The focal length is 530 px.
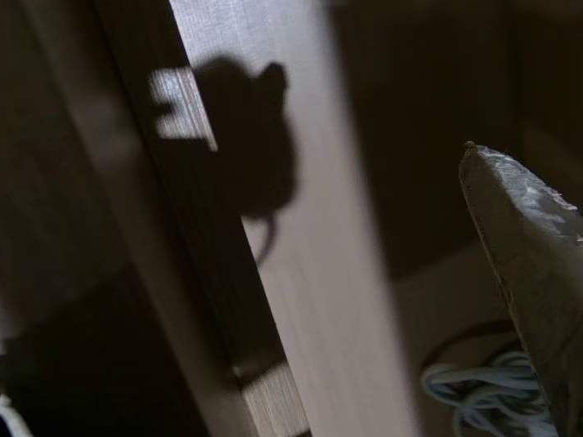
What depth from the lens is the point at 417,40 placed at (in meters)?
0.215

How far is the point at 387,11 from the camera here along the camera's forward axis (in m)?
0.205

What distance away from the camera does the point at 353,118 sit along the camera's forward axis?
0.708 feet

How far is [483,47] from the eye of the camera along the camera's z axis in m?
0.229

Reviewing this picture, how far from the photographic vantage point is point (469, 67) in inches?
9.05

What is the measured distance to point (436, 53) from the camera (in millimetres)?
221

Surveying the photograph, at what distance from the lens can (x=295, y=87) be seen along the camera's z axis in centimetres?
21.0

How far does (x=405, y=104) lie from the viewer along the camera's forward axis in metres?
0.223

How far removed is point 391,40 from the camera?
0.687 ft
